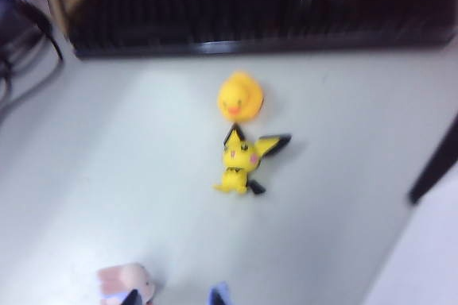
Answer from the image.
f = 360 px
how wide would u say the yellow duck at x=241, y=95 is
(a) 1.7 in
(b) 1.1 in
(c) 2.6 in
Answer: (a)
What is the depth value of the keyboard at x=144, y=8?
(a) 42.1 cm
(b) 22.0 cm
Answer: (a)
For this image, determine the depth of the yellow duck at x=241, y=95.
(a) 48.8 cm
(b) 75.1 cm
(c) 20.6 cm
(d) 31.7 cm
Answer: (d)
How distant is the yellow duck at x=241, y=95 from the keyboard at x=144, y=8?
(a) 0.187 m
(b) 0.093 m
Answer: (a)
